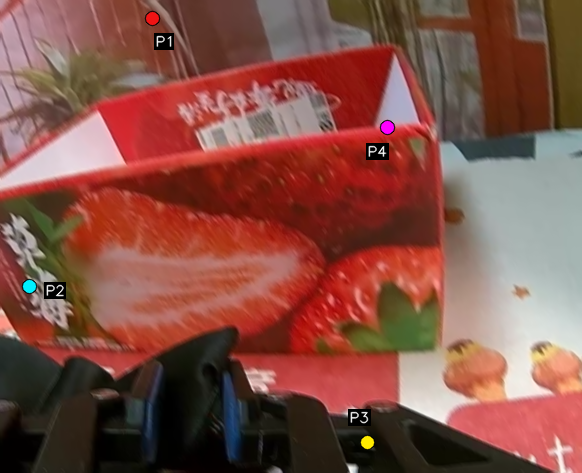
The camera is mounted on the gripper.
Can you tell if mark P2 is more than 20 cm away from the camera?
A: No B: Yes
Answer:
B: Yes
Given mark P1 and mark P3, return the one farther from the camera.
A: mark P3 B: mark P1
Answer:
B: mark P1
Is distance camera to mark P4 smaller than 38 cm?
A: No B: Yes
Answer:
B: Yes
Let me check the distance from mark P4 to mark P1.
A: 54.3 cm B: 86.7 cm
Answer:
A: 54.3 cm
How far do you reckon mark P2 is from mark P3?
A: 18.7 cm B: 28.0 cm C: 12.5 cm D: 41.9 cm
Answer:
B: 28.0 cm
